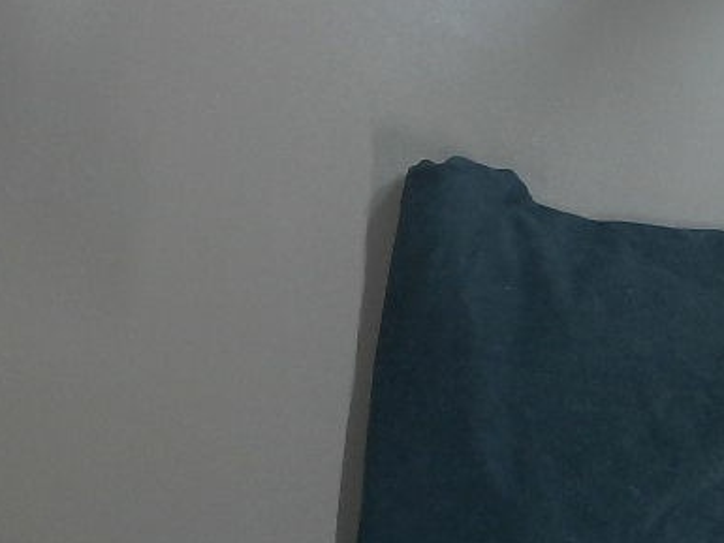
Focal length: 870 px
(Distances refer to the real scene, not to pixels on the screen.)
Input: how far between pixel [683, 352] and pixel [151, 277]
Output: approximately 20.9 centimeters
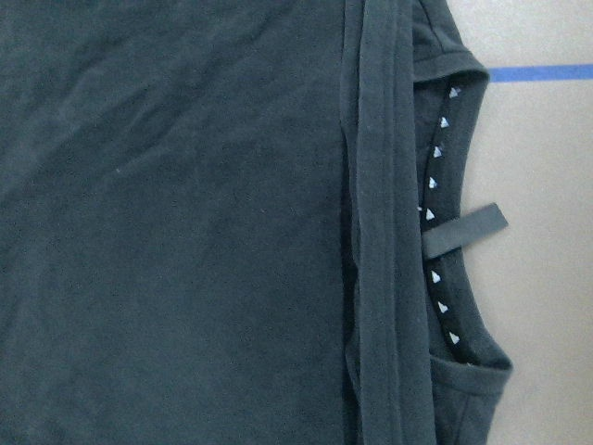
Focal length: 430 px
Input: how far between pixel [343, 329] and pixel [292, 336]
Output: approximately 3.2 centimeters
